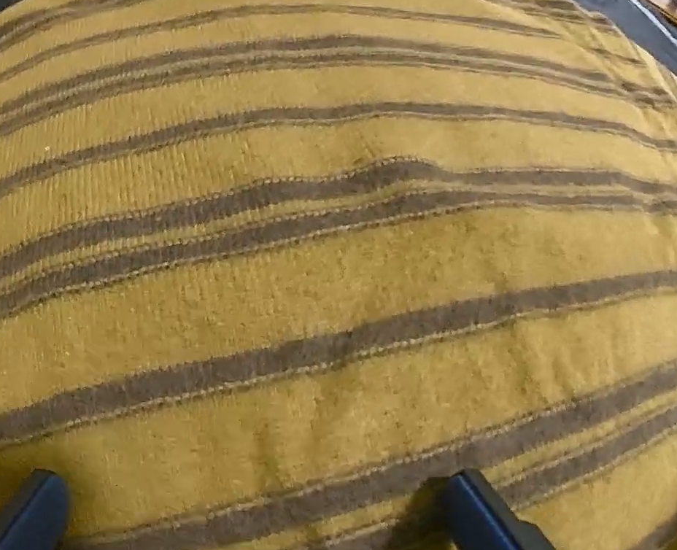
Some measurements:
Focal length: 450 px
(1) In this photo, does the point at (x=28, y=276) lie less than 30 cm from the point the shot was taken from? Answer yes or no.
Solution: Yes.
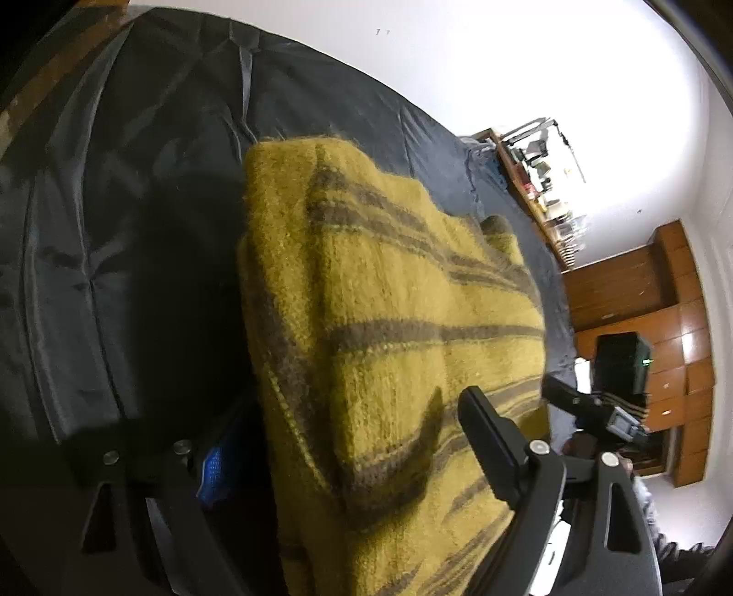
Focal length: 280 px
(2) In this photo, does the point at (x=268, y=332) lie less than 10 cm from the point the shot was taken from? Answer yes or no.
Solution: Yes.
